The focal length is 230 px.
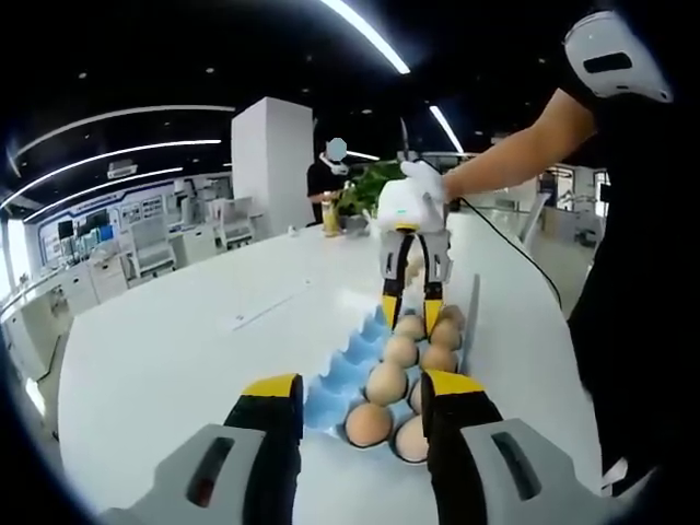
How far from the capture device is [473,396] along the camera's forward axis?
0.249 ft

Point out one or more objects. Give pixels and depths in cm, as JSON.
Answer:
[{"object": "yellow bottle", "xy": [329, 219], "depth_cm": 103.2}, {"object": "egg", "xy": [410, 326], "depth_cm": 28.0}, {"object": "plant", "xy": [366, 191], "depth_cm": 85.3}]

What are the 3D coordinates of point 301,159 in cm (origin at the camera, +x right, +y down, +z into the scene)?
(-84.2, -159.7, 312.2)

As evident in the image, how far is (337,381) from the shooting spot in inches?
9.12

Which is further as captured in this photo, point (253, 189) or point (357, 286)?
point (253, 189)

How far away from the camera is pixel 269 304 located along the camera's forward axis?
0.457 meters

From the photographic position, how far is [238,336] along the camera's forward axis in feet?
1.137

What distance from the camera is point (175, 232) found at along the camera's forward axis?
6.644 ft

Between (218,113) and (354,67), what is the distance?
7.858 ft

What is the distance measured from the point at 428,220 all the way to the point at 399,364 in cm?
15.4

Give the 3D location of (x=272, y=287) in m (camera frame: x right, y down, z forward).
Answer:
(-0.209, 0.051, 0.544)

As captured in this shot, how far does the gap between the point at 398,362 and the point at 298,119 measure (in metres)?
3.685

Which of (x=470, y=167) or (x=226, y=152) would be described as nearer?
(x=470, y=167)

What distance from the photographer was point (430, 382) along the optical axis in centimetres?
9.4

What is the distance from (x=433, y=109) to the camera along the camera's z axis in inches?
123.59

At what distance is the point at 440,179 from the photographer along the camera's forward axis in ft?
0.732

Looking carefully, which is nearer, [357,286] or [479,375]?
[479,375]

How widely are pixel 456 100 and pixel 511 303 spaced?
422.5cm
